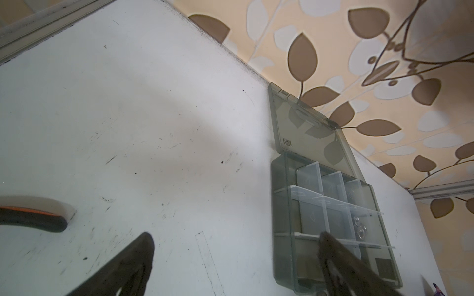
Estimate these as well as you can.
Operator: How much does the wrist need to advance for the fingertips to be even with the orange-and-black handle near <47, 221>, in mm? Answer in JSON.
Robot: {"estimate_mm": 43}
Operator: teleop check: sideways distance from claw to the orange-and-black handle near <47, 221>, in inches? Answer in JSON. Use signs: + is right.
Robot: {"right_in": -6.7}
